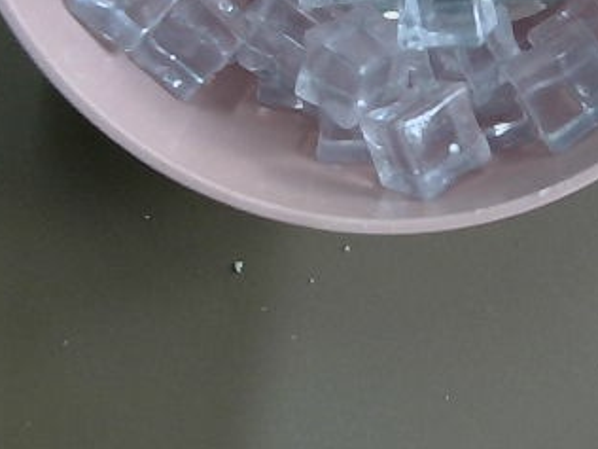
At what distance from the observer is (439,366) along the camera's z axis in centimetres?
30.5

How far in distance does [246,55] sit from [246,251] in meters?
0.084

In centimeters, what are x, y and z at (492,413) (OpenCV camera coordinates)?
(6.8, 6.6, 30.5)

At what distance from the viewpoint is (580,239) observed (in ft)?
0.966

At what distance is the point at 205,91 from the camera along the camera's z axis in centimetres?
24.8

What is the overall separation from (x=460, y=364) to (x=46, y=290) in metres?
0.145

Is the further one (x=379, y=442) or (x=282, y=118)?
(x=379, y=442)

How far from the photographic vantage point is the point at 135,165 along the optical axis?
30.7 centimetres

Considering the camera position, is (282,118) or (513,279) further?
(513,279)

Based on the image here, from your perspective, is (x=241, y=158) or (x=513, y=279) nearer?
(x=241, y=158)

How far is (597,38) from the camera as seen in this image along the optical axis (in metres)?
0.213

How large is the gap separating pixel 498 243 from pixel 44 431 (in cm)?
17.0

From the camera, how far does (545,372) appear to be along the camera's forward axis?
30.1 cm

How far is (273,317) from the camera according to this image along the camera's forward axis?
0.308 m

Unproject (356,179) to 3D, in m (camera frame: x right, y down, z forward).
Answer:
(0.016, -0.012, 0.236)

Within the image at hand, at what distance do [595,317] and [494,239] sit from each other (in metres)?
0.044

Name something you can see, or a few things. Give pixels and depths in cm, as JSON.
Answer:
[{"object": "pink ice bowl", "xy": [362, 171], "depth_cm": 23.8}]

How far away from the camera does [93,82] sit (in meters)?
0.215
